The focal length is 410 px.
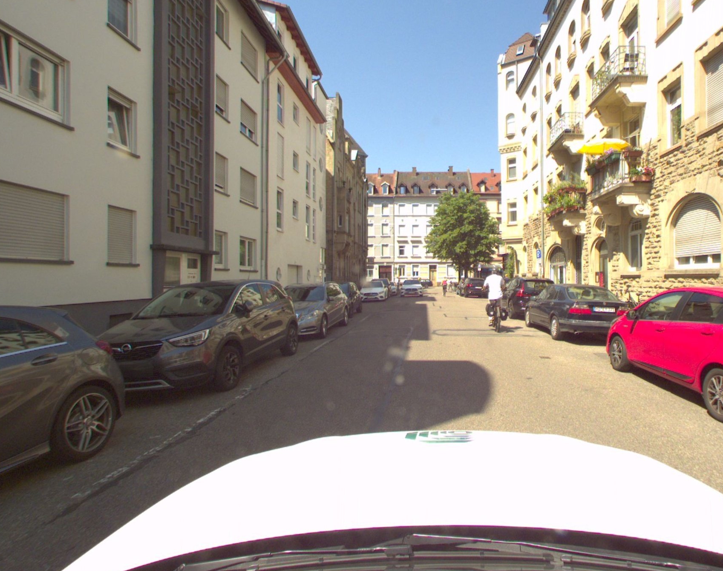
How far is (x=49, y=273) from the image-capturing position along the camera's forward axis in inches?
373

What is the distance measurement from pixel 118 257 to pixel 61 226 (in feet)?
5.61

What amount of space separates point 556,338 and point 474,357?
356 cm

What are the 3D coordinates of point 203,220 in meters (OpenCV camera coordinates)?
(-5.06, -2.15, 14.94)

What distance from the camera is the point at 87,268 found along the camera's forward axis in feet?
34.1

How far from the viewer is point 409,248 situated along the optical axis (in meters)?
71.2

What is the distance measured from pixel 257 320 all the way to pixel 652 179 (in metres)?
12.7

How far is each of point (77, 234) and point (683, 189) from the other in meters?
15.3

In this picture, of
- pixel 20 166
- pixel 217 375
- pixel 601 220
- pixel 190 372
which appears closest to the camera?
pixel 190 372

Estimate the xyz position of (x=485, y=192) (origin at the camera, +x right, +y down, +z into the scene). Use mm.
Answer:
(21909, -16085, 68999)

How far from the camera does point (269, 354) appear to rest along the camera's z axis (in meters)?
8.10

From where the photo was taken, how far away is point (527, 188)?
2840 cm

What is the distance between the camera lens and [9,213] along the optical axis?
8783 millimetres

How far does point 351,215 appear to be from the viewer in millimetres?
37996

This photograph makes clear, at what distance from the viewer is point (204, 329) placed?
20.0ft

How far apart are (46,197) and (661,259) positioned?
15.8 m

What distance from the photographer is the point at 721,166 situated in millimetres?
8846

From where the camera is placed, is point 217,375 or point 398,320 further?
point 398,320

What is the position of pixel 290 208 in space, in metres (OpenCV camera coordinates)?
(-3.68, -4.29, 23.95)

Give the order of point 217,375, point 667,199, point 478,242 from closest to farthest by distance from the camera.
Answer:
point 217,375 → point 667,199 → point 478,242

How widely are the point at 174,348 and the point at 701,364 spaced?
21.1 ft

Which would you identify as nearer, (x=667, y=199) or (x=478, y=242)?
(x=667, y=199)

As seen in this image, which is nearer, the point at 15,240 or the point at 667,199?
the point at 15,240
